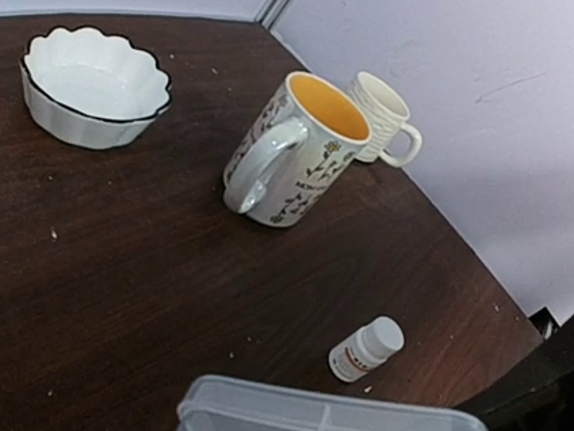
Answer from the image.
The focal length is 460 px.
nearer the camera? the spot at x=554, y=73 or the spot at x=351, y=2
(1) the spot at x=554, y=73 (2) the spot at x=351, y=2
1
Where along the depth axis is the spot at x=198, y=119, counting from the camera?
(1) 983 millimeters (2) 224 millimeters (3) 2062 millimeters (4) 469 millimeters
4
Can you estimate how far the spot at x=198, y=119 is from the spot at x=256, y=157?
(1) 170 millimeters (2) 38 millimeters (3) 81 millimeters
1
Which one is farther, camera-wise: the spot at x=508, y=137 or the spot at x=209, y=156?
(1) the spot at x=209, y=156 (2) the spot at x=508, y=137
2
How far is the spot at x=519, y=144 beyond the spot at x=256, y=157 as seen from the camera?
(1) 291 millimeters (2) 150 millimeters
1
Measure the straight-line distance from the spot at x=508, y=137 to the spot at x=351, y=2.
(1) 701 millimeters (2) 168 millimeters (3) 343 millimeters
3
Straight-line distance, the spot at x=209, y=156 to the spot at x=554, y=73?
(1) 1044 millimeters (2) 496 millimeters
2
